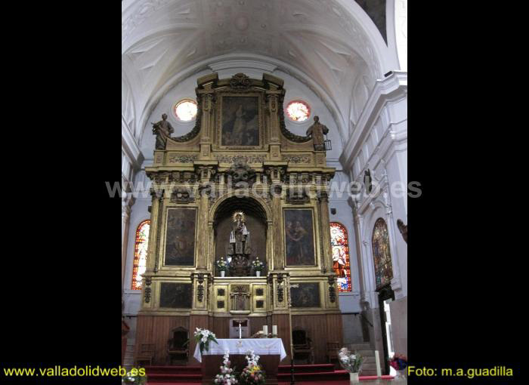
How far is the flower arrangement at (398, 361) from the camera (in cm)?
596.5
